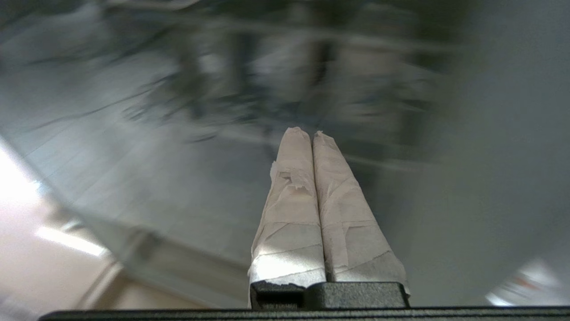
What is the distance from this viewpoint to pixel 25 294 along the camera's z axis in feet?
1.315

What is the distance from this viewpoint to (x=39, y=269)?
1.394 feet

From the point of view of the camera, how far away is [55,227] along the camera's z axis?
47.4 centimetres

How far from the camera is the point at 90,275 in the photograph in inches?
16.34

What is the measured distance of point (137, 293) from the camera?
1.351ft

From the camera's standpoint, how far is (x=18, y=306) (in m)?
0.389

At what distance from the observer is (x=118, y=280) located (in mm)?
408

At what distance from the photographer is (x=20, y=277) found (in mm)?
418

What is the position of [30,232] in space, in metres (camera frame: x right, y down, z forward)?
(-0.415, 0.115, 0.472)

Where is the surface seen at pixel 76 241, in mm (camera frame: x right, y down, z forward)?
(-328, 126, 455)

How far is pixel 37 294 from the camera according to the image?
0.399 m
